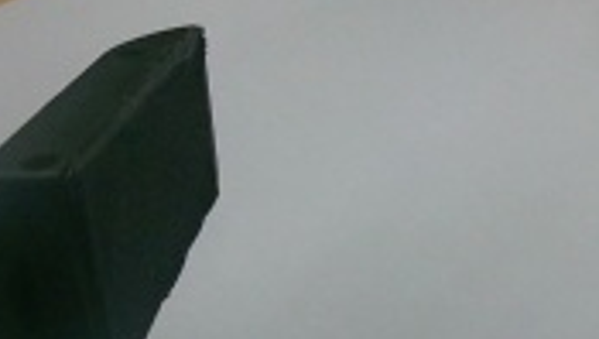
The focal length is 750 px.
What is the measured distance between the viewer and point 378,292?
281 millimetres

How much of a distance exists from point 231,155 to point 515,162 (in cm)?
12.2

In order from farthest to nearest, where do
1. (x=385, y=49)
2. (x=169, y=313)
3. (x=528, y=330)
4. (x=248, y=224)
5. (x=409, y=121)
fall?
1. (x=385, y=49)
2. (x=409, y=121)
3. (x=248, y=224)
4. (x=169, y=313)
5. (x=528, y=330)

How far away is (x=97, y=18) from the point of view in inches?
15.65

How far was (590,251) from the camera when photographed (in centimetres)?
28.1

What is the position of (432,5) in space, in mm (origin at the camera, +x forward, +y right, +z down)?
(384, 71, -87)

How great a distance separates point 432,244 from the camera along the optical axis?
291 millimetres

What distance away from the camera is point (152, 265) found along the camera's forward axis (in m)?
0.092

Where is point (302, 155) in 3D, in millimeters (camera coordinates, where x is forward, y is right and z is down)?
(326, 3, -6)

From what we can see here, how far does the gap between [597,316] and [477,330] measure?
45mm

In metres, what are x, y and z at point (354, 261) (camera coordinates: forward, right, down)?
(0.290, 0.022, 0.035)

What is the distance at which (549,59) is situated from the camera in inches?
13.78

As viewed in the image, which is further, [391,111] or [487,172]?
[391,111]

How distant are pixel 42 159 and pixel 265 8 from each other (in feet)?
1.068

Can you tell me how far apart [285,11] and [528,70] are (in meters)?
0.129

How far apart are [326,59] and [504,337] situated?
0.163 metres

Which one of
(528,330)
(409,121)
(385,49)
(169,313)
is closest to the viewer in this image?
(528,330)

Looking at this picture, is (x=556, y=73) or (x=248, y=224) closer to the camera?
(x=248, y=224)

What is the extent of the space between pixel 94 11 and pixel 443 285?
9.28 inches

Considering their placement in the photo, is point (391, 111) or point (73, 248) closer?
point (73, 248)

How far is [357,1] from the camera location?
390mm

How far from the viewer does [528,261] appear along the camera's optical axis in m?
0.281

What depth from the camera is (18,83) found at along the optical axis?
37.1 centimetres
